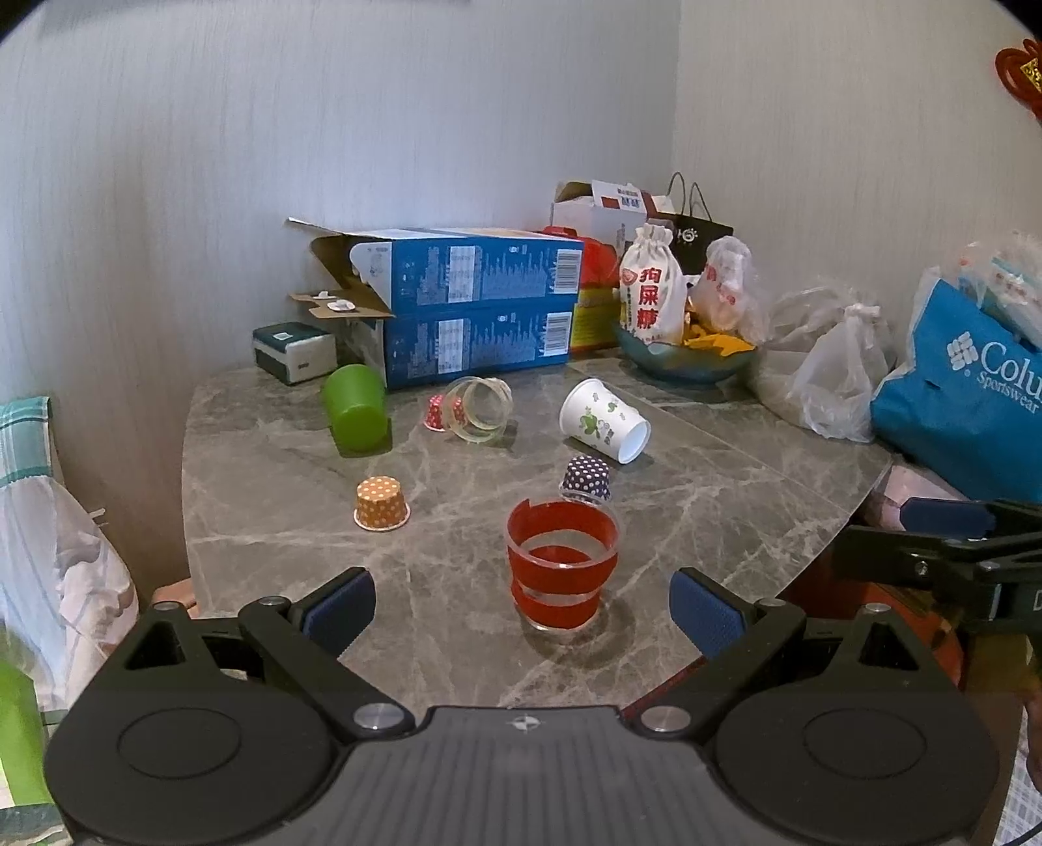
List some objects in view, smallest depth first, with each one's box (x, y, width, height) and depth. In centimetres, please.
1. clear cup with red stripes: [505, 497, 118, 134], 29.2 cm
2. orange polka dot cup: [354, 476, 56, 56], 37.4 cm
3. black polka dot cup: [559, 455, 52, 49], 41.9 cm
4. green cup: [321, 364, 68, 89], 47.1 cm
5. white paper cup: [559, 378, 92, 87], 48.9 cm
6. clear plastic cup: [442, 376, 71, 67], 52.9 cm
7. red polka dot cup: [424, 394, 41, 38], 53.8 cm
8. blue cardboard box: [294, 230, 288, 159], 60.0 cm
9. small dark green box: [253, 322, 84, 63], 61.9 cm
10. white drawstring bag: [620, 225, 67, 121], 66.0 cm
11. blue bowl: [614, 325, 141, 60], 67.5 cm

